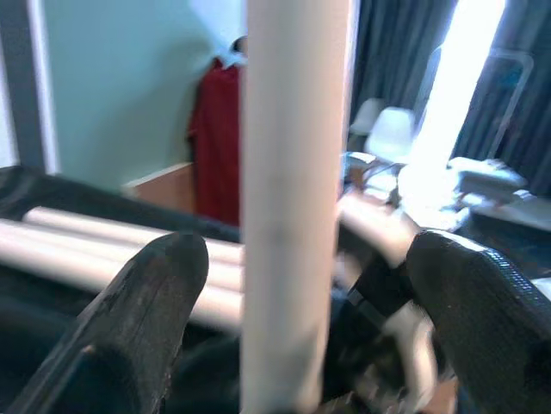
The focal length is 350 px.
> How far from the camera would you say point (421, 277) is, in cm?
9 cm.
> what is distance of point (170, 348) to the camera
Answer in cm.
7 cm.
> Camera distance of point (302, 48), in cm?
9 cm.
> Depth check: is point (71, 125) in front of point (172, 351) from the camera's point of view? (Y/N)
N.
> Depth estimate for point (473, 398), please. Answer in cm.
7 cm.
